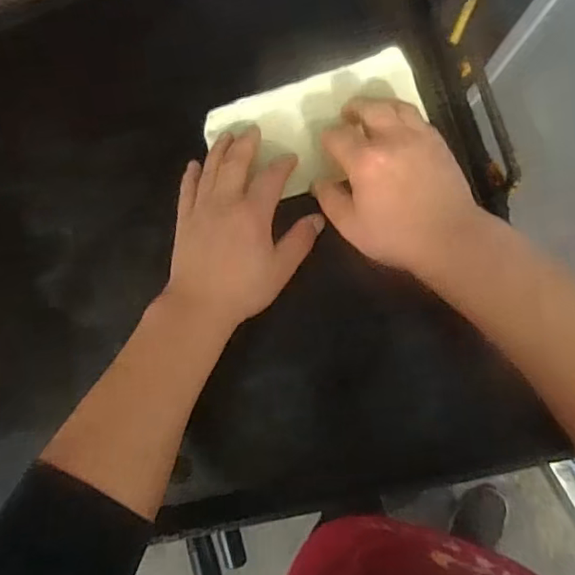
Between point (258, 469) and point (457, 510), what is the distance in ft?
3.49

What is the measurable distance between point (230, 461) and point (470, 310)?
0.24m

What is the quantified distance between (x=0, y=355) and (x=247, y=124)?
31.1cm

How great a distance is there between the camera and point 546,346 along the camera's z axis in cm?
30.8

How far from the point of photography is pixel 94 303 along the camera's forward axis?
47.9 cm

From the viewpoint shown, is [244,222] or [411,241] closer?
[411,241]

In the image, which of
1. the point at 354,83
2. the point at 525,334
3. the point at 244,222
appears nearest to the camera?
the point at 525,334

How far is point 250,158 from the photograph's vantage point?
421 millimetres

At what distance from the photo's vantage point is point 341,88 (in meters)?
0.45

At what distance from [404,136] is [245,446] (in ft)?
0.91

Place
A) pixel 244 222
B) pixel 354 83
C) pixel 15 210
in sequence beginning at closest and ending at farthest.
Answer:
pixel 244 222
pixel 354 83
pixel 15 210

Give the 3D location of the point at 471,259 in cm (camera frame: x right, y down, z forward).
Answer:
(10.7, -1.8, 33.3)

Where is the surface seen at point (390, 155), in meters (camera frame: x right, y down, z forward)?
(0.066, -0.088, 0.363)

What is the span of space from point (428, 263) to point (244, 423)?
0.712 feet

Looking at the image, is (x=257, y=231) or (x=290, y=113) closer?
(x=257, y=231)

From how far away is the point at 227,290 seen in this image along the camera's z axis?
378 mm

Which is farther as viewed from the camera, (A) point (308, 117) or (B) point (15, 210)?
(B) point (15, 210)

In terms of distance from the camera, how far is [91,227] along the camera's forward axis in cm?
48.7

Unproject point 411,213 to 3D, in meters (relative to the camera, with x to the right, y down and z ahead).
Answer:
(0.077, -0.048, 0.352)

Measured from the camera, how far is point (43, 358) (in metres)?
0.48

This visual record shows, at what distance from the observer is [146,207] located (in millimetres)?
495

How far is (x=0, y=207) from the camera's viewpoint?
503 mm
